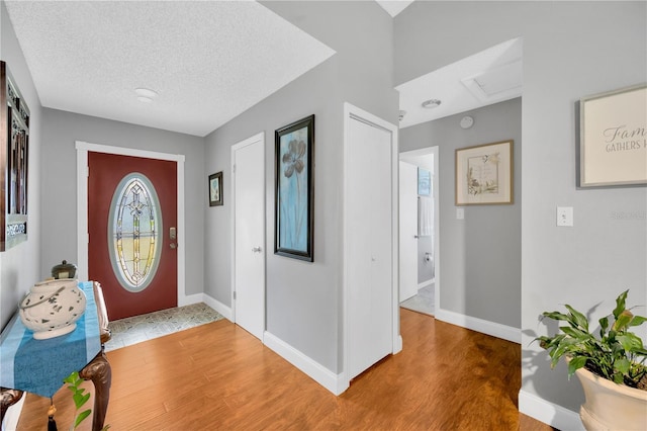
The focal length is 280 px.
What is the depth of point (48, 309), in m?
1.34
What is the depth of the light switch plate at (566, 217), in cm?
166.0
